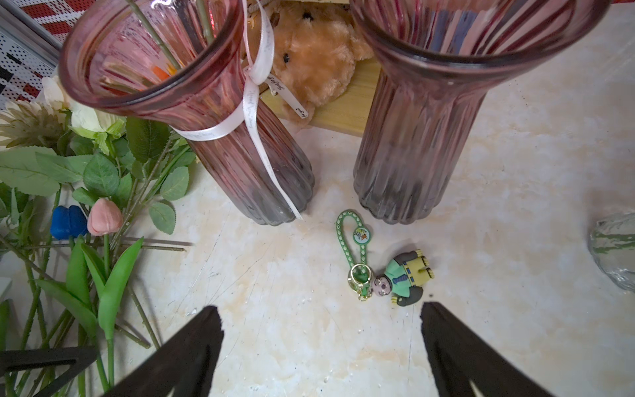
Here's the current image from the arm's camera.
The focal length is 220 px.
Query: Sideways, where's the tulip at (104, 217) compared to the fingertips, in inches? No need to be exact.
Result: For the tulip at (104, 217): 11 inches left.
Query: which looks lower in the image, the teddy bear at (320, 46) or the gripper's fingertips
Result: In the image, the gripper's fingertips appear lower than the teddy bear at (320, 46).
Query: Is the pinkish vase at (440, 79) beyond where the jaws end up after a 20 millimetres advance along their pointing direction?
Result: yes
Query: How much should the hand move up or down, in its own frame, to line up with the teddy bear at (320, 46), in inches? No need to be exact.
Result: You'd move 5 inches up.
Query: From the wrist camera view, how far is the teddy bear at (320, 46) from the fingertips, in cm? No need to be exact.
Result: 26 centimetres.
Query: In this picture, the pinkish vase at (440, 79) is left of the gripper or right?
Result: It's right for the pinkish vase at (440, 79).
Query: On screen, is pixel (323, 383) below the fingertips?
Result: Yes.
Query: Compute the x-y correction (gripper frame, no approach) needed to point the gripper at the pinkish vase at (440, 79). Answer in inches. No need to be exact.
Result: Move 2 inches right and 3 inches up.
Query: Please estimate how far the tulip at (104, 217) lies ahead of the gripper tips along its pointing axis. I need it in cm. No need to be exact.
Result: About 18 centimetres, forward only.
